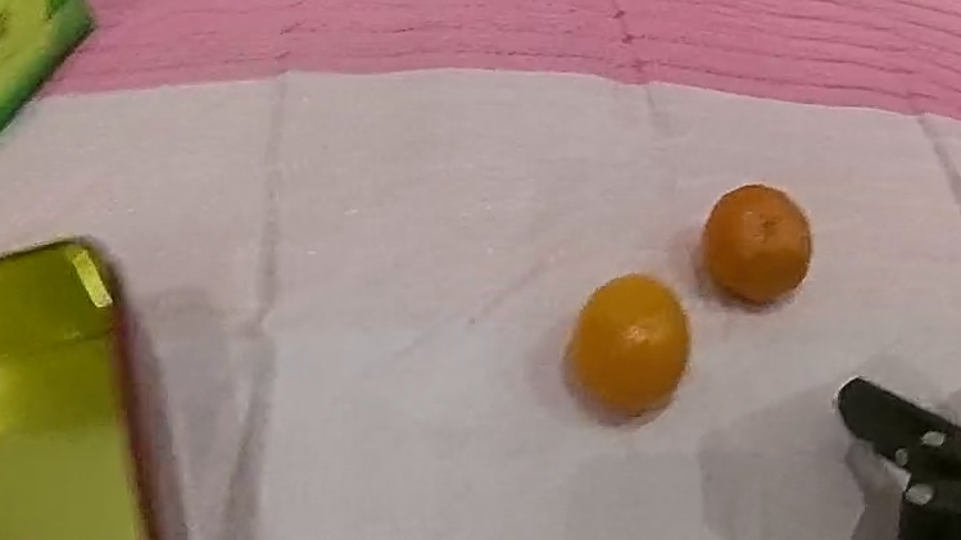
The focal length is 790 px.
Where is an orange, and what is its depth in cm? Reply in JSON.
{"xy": [631, 341], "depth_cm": 21.1}
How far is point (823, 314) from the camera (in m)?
0.247
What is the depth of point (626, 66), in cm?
32.2
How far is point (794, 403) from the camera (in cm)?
22.9
